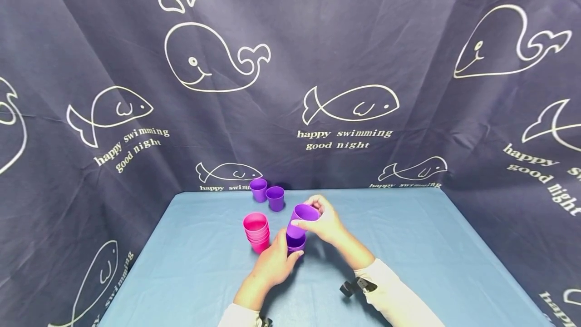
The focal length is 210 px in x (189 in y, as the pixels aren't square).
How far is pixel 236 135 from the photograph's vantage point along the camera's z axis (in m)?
0.62

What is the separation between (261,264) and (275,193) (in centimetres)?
26.5

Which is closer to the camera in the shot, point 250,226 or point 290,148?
point 250,226

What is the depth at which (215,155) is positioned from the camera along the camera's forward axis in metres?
0.70

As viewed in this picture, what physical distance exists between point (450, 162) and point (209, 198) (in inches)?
33.27

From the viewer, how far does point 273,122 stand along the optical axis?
567 millimetres

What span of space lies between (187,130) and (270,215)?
0.40 m

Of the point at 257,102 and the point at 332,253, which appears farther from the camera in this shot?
the point at 332,253

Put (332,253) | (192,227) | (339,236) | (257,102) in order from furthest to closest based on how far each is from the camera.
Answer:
(192,227), (332,253), (257,102), (339,236)

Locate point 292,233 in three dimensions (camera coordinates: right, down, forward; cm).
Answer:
(1.7, 19.5, 53.3)

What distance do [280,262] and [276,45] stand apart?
0.51 metres

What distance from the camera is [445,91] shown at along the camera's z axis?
518 millimetres

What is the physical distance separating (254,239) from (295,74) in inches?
17.75

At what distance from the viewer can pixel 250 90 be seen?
501mm

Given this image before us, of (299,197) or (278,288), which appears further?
(299,197)

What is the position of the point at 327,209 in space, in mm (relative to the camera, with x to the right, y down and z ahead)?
(99, 120, 499)

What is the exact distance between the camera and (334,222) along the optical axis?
19.13 inches

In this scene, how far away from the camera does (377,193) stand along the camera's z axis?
2.573ft

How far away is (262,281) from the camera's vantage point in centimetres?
44.0

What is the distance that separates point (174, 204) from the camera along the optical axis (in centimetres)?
78.9

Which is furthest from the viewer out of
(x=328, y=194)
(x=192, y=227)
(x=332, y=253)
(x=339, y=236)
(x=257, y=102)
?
(x=328, y=194)

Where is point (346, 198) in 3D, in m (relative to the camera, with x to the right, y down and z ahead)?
(0.222, 0.142, 0.776)

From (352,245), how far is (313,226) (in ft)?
0.31
